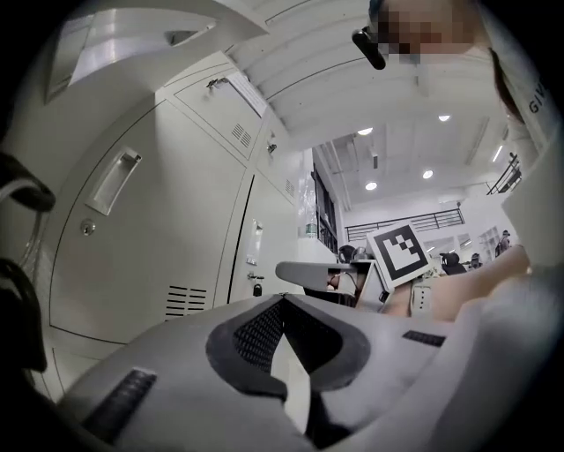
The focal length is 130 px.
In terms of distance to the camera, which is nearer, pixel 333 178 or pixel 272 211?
pixel 272 211

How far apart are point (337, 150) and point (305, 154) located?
89.31 inches

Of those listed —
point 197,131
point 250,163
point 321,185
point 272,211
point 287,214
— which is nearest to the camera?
point 197,131

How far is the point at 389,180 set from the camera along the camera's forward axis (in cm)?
451.4

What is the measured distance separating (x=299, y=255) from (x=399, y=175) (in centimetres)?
629.3

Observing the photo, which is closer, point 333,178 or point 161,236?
point 161,236

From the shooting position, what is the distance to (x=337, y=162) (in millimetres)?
4241

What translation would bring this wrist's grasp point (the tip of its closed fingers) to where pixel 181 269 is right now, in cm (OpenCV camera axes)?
(-17.3, 1.7, 7.0)

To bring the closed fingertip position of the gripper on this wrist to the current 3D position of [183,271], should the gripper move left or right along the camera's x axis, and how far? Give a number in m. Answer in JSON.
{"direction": "left", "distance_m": 0.170}

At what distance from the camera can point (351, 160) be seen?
415.5 centimetres

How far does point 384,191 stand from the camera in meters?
5.04

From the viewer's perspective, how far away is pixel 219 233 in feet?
0.84

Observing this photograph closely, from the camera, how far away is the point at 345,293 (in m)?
0.13

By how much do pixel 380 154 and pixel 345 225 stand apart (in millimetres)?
3411

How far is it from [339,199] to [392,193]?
2590mm

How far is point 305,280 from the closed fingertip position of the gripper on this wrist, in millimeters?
48

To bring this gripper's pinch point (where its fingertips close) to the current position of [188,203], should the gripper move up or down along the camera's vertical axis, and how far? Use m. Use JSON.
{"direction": "up", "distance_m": 0.095}

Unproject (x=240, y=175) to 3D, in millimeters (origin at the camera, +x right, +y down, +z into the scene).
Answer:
(-112, -135, 330)

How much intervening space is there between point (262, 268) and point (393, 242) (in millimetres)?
299

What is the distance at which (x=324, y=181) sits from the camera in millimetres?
4815

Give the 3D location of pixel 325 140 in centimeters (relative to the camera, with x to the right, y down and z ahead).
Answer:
(52.3, -104.2, 141.2)

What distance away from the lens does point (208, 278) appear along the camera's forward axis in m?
0.22

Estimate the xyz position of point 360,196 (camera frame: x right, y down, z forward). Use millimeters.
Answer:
(3667, -1408, 5632)

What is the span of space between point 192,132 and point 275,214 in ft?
1.06

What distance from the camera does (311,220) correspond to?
0.75 meters

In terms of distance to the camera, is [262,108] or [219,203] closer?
[219,203]

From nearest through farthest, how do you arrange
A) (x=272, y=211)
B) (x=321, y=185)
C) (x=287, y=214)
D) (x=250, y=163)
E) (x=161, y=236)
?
(x=161, y=236) < (x=250, y=163) < (x=272, y=211) < (x=287, y=214) < (x=321, y=185)
